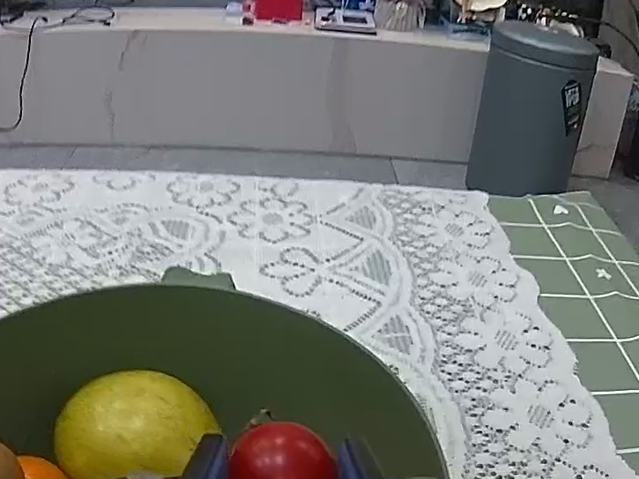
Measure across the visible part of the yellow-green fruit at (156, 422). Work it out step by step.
Physical size ≈ 6.4 cm
Edge pixels: (55, 437), (212, 414)
Size in the image = √((212 - 55)² + (437 - 414)²) = 159 px
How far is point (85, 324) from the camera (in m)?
0.270
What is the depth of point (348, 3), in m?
1.618
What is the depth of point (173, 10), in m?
1.600
